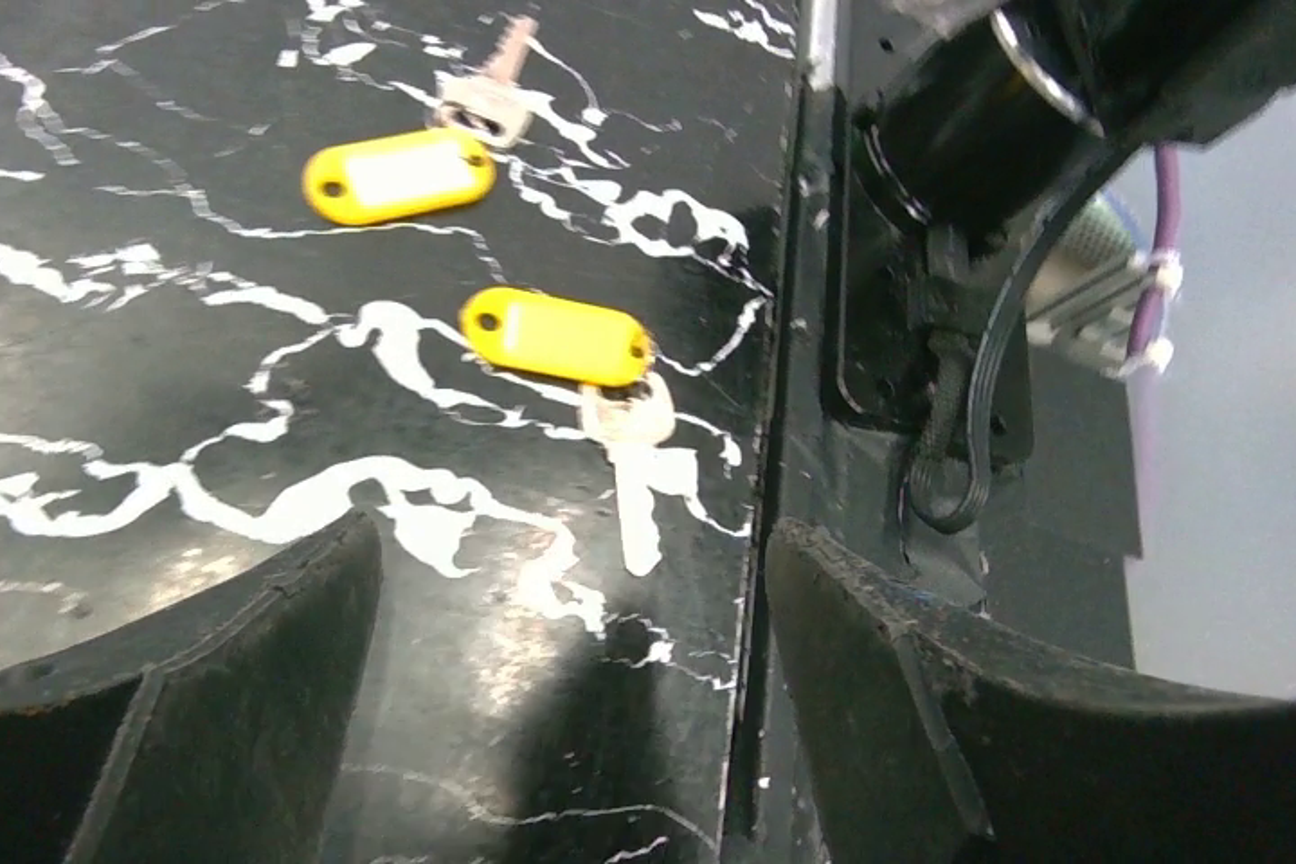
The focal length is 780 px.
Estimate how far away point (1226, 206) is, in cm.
32.4
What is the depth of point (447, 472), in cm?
18.2
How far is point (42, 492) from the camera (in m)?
0.155
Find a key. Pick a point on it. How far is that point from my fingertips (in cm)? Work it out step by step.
Where the fingertips would meet: pixel (570, 532), depth ~ 14.9 cm
Key: pixel (632, 422), depth ~ 20.1 cm
Ahead = object depth - fingertip depth = 20.1 - 14.9 = 5.2 cm
Right of the fingertips ~ 1.5 cm
Down from the fingertips ~ -2.2 cm
Straight-line distance = sqrt(ahead**2 + right**2 + down**2) = sqrt(5.2**2 + 1.5**2 + (-2.2)**2) = 5.8 cm
